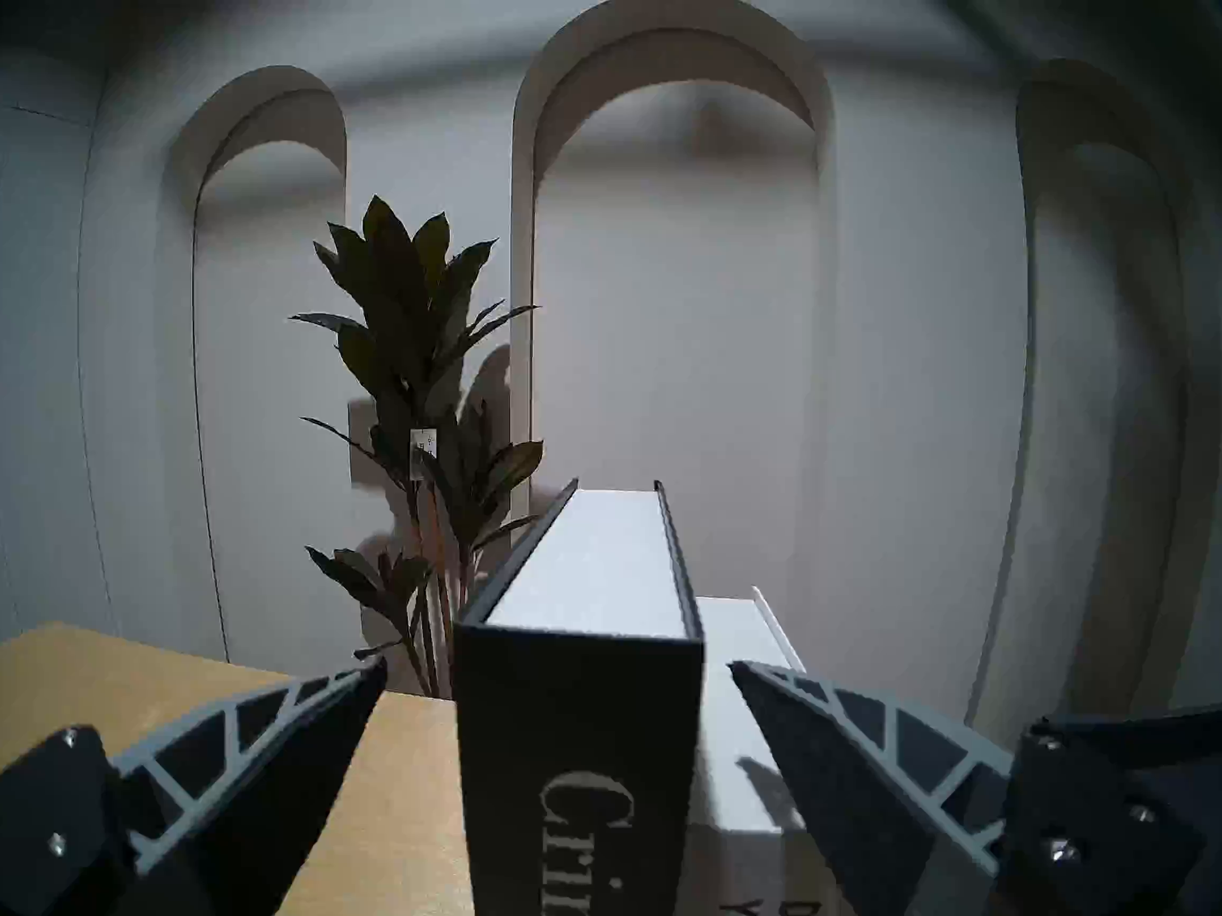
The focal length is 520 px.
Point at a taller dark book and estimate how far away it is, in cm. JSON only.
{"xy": [578, 649], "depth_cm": 7.9}
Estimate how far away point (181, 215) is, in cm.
156.8
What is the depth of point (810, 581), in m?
1.292
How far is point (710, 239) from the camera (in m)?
1.348
